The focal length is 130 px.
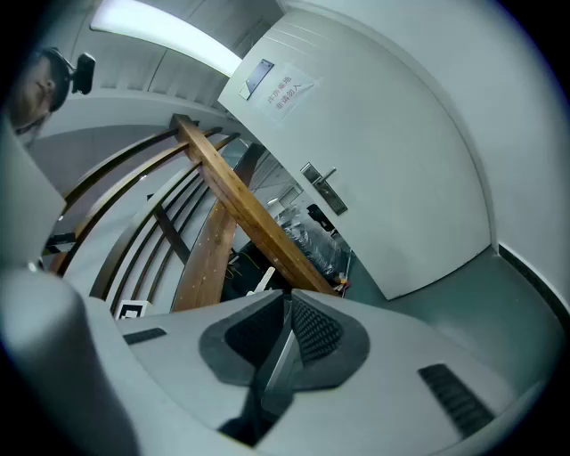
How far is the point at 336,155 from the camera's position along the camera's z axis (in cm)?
63.1

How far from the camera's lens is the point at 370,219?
688 mm

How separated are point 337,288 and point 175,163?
3.230 metres

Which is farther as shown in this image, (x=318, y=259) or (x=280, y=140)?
(x=318, y=259)

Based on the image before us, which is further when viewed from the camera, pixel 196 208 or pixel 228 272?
pixel 196 208

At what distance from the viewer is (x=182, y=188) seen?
6.734 feet

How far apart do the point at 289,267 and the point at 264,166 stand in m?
3.175

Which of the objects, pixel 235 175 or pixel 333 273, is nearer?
pixel 235 175

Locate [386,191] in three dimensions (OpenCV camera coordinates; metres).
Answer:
(0.518, -0.179, 0.591)

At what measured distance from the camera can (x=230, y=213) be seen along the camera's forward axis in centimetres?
89.0

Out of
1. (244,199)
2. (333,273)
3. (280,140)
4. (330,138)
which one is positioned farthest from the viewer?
(333,273)

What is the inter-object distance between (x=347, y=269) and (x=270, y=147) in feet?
5.081

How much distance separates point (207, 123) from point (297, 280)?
181.4 centimetres

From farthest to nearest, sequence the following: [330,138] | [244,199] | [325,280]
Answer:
[325,280], [244,199], [330,138]

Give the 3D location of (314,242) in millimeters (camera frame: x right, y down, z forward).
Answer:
(317, 178, 1449)

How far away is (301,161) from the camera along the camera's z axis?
28.49 inches

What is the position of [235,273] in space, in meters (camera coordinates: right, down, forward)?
(-0.454, 0.428, 1.134)

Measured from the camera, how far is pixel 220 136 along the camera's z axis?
143.5 cm

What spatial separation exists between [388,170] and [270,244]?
0.790m

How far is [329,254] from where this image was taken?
1.504 m

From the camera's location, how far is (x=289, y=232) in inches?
54.63

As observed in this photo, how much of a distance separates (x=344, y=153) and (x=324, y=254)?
1087 millimetres

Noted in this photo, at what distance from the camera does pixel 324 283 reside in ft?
3.099
